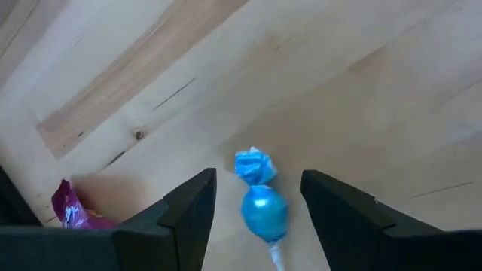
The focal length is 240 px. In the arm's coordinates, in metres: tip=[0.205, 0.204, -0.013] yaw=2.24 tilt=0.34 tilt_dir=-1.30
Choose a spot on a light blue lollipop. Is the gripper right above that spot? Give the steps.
Light blue lollipop: pixel (259, 205)
Where the gripper would land: (265, 180)
Offset right in the picture: about 0.000 m
Offset up in the picture: about -0.009 m
Picture right, in the arm's axes = (cos(yaw), sin(yaw)) = (cos(2.24), sin(2.24)) = (-0.620, 0.784)
Picture up, in the arm's axes = (-sin(yaw), cos(yaw)) = (-0.784, -0.620)
Move = offset right * picture right + offset up * picture up = 0.000 * (-0.620, 0.784) + (-0.009) * (-0.784, -0.620) = (0.007, 0.006) m
Target = tip + move = (0.205, 0.204) + (0.007, 0.006) = (0.212, 0.210) m
Length of the move = sqrt(0.007^2 + 0.006^2) = 0.009 m
Lined up (within 0.02 m)? 0.009 < 0.02, so yes
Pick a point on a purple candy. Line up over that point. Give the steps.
Purple candy: pixel (71, 211)
Where the gripper would land: (265, 180)
Offset right in the picture: about -0.114 m
Offset up in the picture: about -0.031 m
Picture right, in the arm's axes = (cos(yaw), sin(yaw)) = (cos(2.24), sin(2.24)) = (-0.620, 0.784)
Picture up, in the arm's axes = (-sin(yaw), cos(yaw)) = (-0.784, -0.620)
Move = offset right * picture right + offset up * picture up = -0.114 * (-0.620, 0.784) + (-0.031) * (-0.784, -0.620) = (0.095, -0.070) m
Target = tip + move = (0.205, 0.204) + (0.095, -0.070) = (0.300, 0.134) m
Length of the move = sqrt(0.095^2 + (-0.070)^2) = 0.118 m
Lined up before the move (within 0.02 m)? 0.118 >= 0.02, so no
